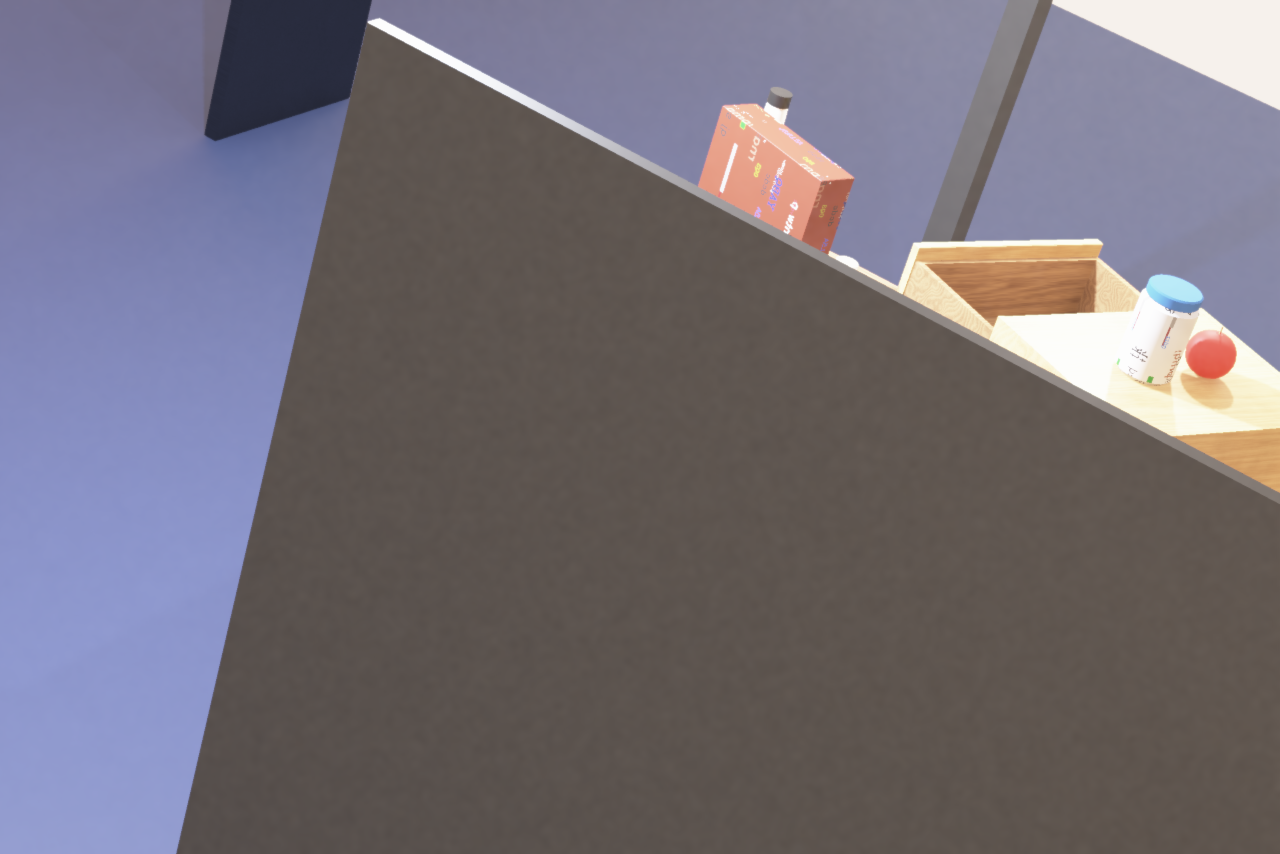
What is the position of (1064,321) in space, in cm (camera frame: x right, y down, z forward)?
(51.3, -12.7, 314.7)

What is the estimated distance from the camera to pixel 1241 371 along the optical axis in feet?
10.37

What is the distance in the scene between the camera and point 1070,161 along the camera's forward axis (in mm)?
6619

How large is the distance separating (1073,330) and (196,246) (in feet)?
7.68

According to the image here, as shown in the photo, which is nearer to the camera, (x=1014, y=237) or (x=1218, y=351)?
(x=1218, y=351)

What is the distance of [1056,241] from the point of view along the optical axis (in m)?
3.38

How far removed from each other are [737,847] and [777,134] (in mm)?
993

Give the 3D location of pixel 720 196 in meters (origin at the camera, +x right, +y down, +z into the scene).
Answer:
(0.103, -0.296, 3.342)

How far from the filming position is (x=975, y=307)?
10.991 ft

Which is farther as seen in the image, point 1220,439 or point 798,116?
point 798,116

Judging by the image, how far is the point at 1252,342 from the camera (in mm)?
5956

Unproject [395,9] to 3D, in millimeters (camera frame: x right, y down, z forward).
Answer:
(-590, -1008, 6289)

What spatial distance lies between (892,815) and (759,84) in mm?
4105

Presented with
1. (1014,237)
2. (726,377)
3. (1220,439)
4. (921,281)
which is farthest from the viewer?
(1014,237)

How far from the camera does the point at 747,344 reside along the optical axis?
2.51 meters

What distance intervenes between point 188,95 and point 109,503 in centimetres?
160.9

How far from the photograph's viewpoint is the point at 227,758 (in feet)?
10.11

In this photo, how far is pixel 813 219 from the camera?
10.587ft

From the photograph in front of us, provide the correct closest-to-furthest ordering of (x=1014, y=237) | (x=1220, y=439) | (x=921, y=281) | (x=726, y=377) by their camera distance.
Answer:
(x=726, y=377), (x=1220, y=439), (x=921, y=281), (x=1014, y=237)

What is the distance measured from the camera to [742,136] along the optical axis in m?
3.30

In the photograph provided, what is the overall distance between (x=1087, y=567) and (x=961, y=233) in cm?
257.6

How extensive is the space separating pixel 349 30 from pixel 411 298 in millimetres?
3034
